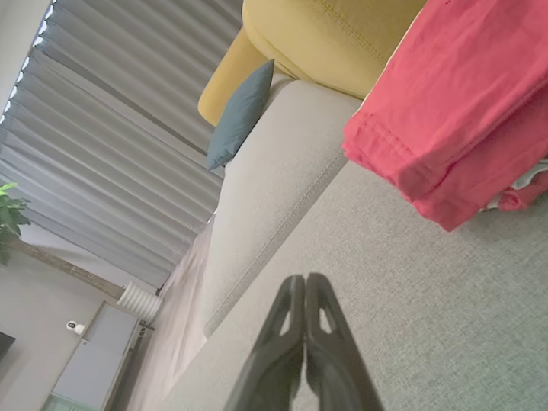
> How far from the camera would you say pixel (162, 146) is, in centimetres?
386.3
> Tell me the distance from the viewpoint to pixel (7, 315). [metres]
2.946
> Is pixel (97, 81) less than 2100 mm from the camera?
no
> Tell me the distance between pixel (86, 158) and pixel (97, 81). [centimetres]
73.3
